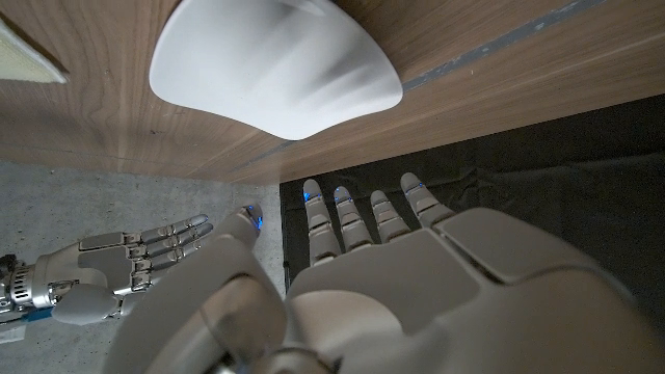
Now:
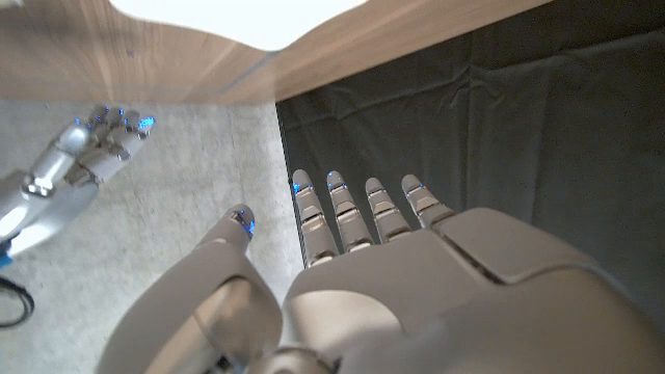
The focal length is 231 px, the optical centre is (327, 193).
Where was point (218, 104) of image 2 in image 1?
[224, 181]
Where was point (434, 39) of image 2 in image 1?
[439, 143]
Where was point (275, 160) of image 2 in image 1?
[272, 240]
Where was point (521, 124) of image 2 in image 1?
[538, 226]
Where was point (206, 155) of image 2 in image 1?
hidden
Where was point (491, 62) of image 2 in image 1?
[497, 166]
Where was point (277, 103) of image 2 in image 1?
[281, 185]
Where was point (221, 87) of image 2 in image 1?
[231, 167]
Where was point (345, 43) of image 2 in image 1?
[358, 139]
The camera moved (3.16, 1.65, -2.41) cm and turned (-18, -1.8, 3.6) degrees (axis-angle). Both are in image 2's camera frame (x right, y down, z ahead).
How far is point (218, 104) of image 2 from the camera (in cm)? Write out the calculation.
In image 1: (224, 181)
Lens distortion: small, but non-square pixels can throw off triangulation
Depth ≈ 92.7 cm
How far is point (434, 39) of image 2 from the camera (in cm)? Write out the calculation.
In image 1: (439, 143)
Lens distortion: small, but non-square pixels can throw off triangulation
Depth ≈ 44.8 cm
